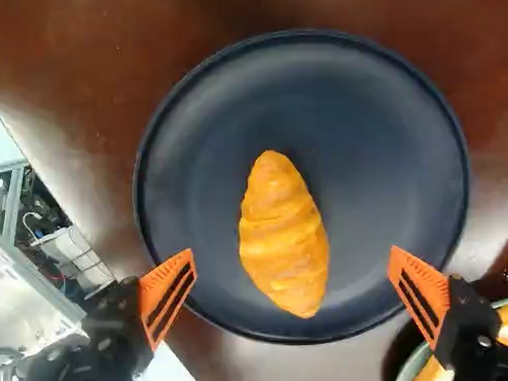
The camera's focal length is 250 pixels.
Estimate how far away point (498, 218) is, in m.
0.21
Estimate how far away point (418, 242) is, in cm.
20.9
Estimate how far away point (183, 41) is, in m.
0.16
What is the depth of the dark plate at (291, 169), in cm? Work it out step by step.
True size ≈ 25.0 cm
Opposite edges: (209, 59), (398, 313)
Size in the image = √((398 − 209)² + (313 − 59)²) = 317 px
Depth = focal length × true size / size in the image = 250 × 25.0 / 317 = 19.7 cm
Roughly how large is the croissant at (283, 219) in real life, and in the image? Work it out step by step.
True size ≈ 11.6 cm
Opposite edges: (283, 156), (283, 310)
Size in the image = 310 − 156 = 154 px
